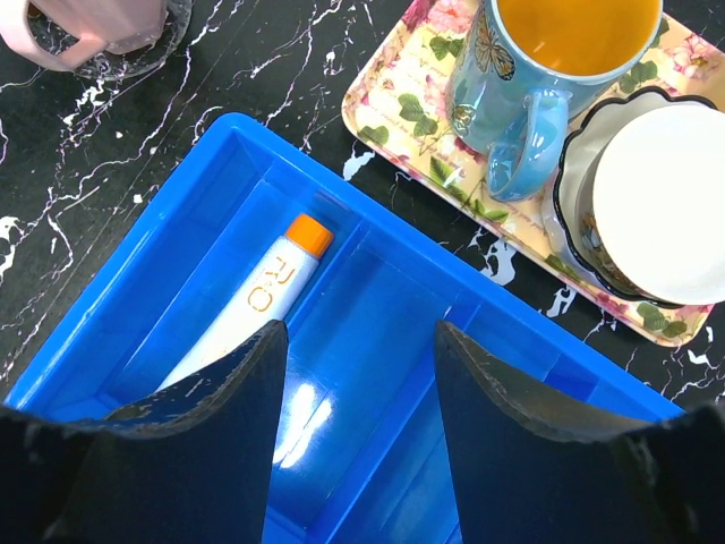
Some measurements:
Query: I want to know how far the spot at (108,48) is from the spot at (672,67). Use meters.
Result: 0.411 m
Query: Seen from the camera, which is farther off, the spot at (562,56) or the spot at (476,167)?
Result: the spot at (476,167)
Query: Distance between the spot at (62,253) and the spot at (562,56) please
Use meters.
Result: 0.353 m
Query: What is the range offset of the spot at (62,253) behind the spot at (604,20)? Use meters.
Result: 0.065 m
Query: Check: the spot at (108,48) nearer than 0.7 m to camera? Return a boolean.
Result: true
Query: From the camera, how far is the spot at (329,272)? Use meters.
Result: 0.260 m
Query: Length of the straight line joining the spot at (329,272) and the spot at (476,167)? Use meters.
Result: 0.141 m
